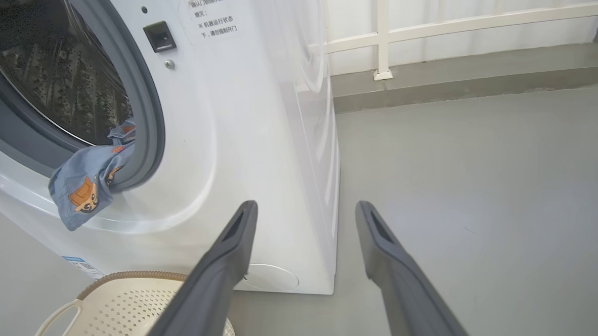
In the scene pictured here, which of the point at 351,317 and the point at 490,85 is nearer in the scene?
the point at 351,317

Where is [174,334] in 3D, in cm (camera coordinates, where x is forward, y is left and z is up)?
(4.9, 2.5, -3.4)

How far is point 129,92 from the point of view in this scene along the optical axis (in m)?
0.24

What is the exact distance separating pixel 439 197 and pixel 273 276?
1.362 ft

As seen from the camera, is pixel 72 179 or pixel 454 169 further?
pixel 454 169

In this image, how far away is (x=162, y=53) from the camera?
217mm

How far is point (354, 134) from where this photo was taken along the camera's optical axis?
2.784ft

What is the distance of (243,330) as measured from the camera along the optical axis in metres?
0.45

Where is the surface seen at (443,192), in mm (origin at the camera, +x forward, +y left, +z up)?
(577, -343, -58)

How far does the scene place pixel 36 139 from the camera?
0.36 m

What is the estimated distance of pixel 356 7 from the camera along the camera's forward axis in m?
0.82

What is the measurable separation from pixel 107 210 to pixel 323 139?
1.213 ft

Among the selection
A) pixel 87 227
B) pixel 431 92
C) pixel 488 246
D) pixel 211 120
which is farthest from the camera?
pixel 431 92

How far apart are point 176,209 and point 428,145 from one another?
0.67 meters

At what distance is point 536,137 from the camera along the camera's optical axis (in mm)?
639

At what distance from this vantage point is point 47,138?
384 mm

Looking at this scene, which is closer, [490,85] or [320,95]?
[320,95]

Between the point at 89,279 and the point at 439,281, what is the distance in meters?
0.81

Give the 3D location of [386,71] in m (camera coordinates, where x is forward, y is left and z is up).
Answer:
(0.908, -0.328, 0.356)

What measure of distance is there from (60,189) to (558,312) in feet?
2.46

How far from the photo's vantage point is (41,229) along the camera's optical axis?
44.1 centimetres

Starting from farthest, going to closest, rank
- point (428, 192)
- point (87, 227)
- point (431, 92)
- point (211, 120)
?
point (431, 92) > point (428, 192) > point (87, 227) > point (211, 120)

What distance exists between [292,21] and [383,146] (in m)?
0.59
